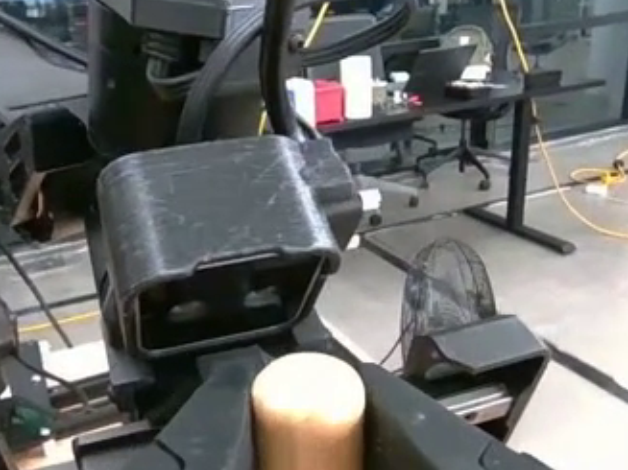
Distance from camera to the point at x=70, y=102: does it exceed 0.1 meters? Yes or no? -> yes
If I'm looking through this camera, how far away is the point at x=619, y=142? Roughly is fine. Use a full sentence. -> In this image, the depth of the point at x=619, y=142 is roughly 4.84 meters.
Order the point at x=304, y=225 and the point at x=223, y=117 by distance to the camera: which is closest? Use a full sentence. -> Of the point at x=304, y=225 and the point at x=223, y=117, the shallower in depth is the point at x=304, y=225.
Tell me how far into the scene the point at x=6, y=463 sits, measured from the camera. Roughly is fine. Answer in a sentence. -> The camera's distance to the point at x=6, y=463 comes out to 0.14 meters.
Tell me which of the point at x=327, y=127 and the point at x=582, y=421 sits nearer to the lens. Use a full sentence. -> In the depth comparison of the point at x=327, y=127 and the point at x=582, y=421, the closer one is the point at x=582, y=421.
Please compute the straight-line distance between the point at x=223, y=117 and the point at x=6, y=463. Roughly is fine. Use a full sentence. -> The point at x=6, y=463 lies at a distance from the point at x=223, y=117 of about 0.11 meters.
Compute the norm of the vector from the point at x=70, y=102 to the point at x=327, y=127. Roughly is fine. Use a full sentence. -> The actual distance between the point at x=70, y=102 and the point at x=327, y=127 is close to 2.13 meters.
